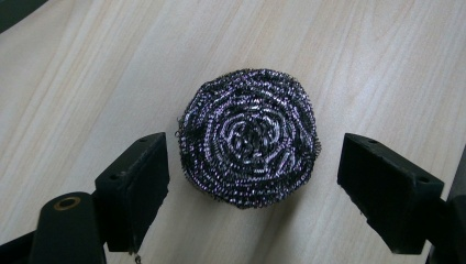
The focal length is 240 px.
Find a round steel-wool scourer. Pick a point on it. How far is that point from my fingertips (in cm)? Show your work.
Where the fingertips would meet: pixel (254, 145), depth ≈ 11.2 cm
Round steel-wool scourer: pixel (250, 145), depth ≈ 8.7 cm
Ahead = object depth - fingertip depth = 8.7 - 11.2 = -2.5 cm
Right of the fingertips ≈ -0.4 cm
Down from the fingertips ≈ -0.1 cm
Total distance = √(ahead² + right² + down²) = √((-2.5)² + (-0.4)² + (-0.1)²) = 2.5 cm
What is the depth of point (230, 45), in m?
0.134
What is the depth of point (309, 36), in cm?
13.6
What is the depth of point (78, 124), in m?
0.126
